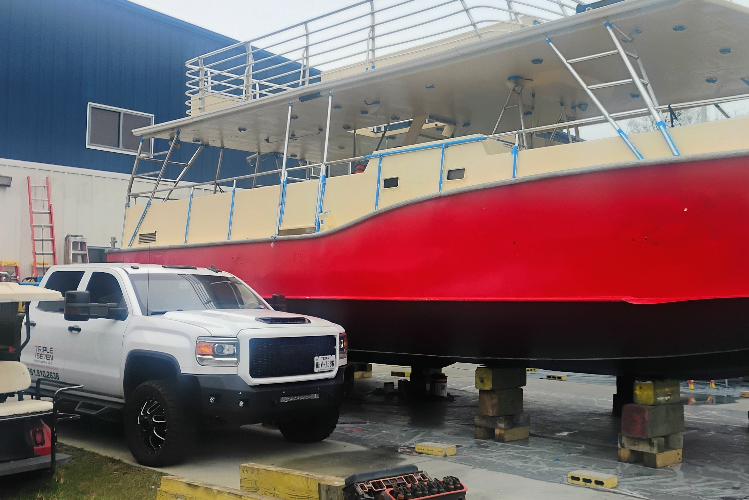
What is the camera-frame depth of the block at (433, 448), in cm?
911.7
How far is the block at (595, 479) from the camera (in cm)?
760.7
